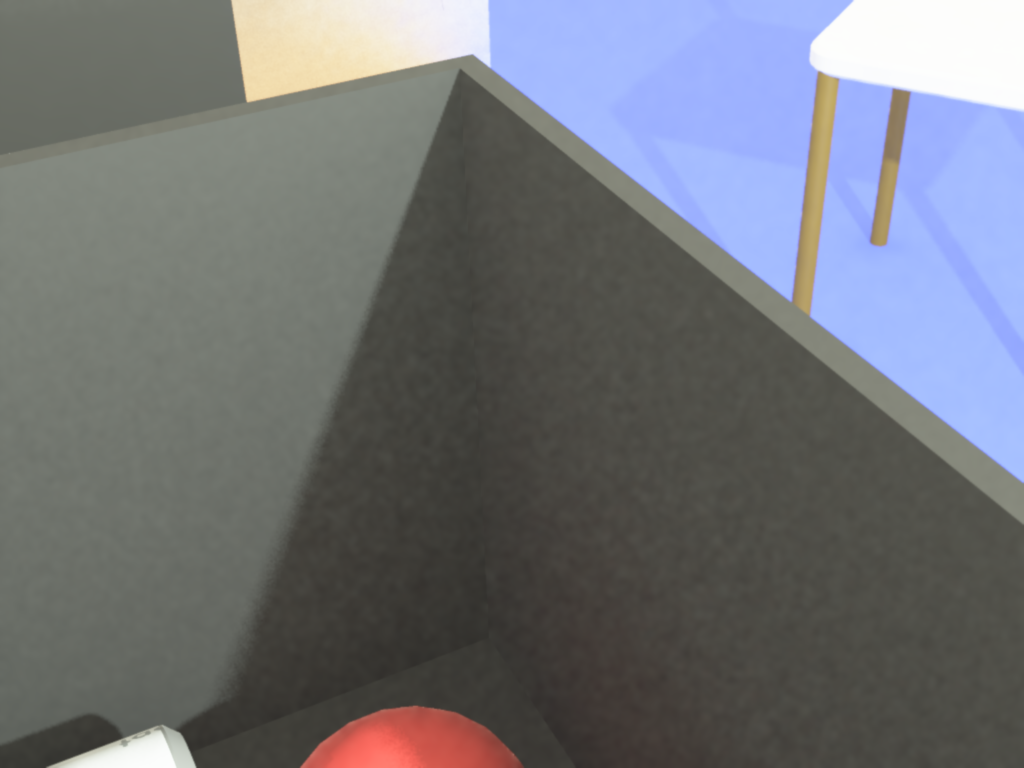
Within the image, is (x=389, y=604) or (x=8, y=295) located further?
(x=389, y=604)

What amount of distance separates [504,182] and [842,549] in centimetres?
14.5

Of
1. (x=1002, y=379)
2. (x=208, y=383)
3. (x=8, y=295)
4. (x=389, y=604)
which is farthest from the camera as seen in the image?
(x=1002, y=379)

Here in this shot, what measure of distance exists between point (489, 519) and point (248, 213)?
0.143 m

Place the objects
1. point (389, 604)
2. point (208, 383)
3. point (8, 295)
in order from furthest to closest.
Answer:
point (389, 604) → point (208, 383) → point (8, 295)

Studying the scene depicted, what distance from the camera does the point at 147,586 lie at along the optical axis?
40.2 cm

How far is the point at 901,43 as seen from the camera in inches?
63.43

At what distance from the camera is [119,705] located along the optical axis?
421 millimetres

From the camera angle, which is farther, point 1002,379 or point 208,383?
point 1002,379

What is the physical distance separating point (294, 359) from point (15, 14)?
5.46 inches

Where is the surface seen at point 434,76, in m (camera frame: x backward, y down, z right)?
(-0.356, -0.082, -0.021)

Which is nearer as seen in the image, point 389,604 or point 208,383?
point 208,383

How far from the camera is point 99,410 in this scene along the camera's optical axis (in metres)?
0.363

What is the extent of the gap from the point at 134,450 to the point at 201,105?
0.424 ft

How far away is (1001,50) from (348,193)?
141.4 centimetres

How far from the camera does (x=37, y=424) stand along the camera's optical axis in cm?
35.7

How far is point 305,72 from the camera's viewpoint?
84.9 cm

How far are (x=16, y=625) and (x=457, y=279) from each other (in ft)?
0.532

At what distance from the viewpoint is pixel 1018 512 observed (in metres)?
0.209

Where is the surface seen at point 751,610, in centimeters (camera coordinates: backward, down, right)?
(-29.6, 5.0, 5.3)

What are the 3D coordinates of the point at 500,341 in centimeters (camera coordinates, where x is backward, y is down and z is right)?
(-38.9, -1.2, -0.3)

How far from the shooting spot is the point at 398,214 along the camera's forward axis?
1.227 feet

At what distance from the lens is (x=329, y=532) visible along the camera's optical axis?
42.4 cm
